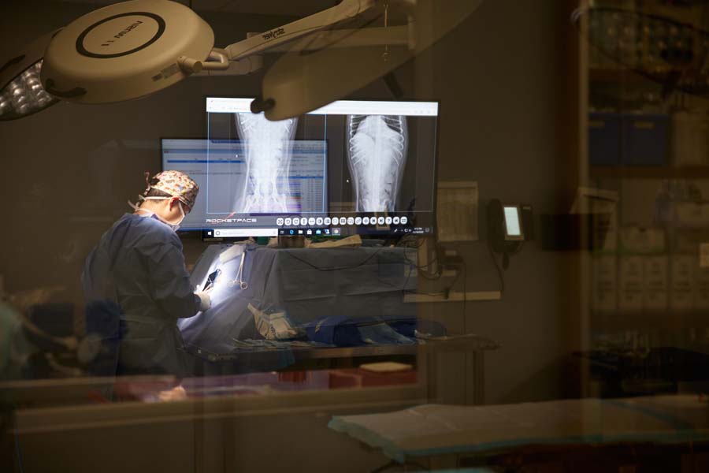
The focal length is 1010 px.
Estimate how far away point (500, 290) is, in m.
3.59
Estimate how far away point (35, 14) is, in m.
3.11
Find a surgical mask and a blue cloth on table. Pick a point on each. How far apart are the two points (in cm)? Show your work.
Surgical mask: at (155, 215), depth ~ 347.3 cm
Blue cloth on table: at (301, 292), depth ~ 363.8 cm
Offset in the image plane ~ 56.4 cm
Depth offset = 363.8 - 347.3 = 16.5 cm
Straight-line distance = sqrt(offset in the image plane**2 + depth offset**2) = sqrt(56.4**2 + 16.5**2) = 58.8 cm
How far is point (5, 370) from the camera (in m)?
2.74
